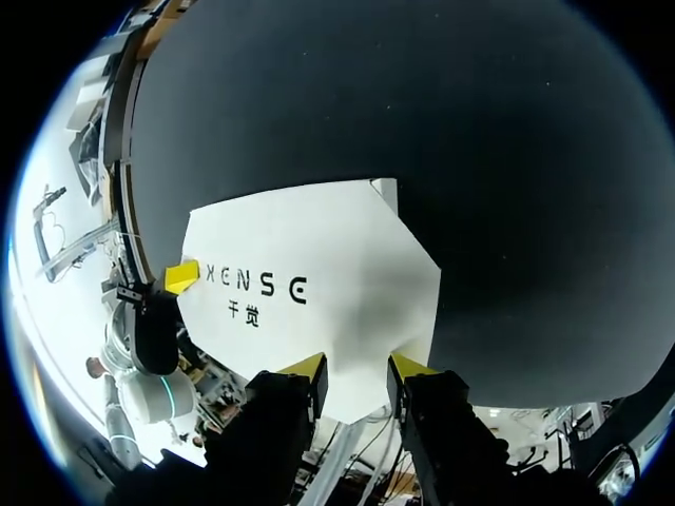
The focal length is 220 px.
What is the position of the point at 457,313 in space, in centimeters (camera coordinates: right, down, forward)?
(7.8, 3.3, 15.3)

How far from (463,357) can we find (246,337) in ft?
0.606

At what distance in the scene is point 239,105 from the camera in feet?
0.487

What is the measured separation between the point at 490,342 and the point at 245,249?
0.208 m

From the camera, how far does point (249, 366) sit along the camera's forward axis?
0.524 ft

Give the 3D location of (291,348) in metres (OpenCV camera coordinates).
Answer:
(-0.043, 0.055, 0.143)

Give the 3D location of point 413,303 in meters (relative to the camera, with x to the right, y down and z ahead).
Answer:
(0.029, 0.016, 0.102)

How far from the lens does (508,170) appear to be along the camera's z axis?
0.332ft

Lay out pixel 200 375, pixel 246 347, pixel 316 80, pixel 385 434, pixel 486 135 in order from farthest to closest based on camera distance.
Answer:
1. pixel 200 375
2. pixel 385 434
3. pixel 246 347
4. pixel 316 80
5. pixel 486 135

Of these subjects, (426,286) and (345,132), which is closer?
(426,286)

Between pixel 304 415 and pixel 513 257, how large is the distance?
0.149 meters

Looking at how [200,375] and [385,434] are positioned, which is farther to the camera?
[200,375]

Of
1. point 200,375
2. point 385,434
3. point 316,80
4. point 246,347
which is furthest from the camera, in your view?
point 200,375

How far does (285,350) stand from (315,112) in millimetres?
175

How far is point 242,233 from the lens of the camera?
15.4 centimetres

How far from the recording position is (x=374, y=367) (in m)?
0.109

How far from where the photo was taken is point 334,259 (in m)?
0.124

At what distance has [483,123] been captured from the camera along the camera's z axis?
0.315ft

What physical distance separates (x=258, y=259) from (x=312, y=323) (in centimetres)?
6.0

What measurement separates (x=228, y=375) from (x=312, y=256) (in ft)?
10.974

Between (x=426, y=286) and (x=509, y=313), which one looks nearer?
(x=426, y=286)

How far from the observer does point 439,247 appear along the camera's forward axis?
0.139 meters

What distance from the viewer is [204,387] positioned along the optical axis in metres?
2.158
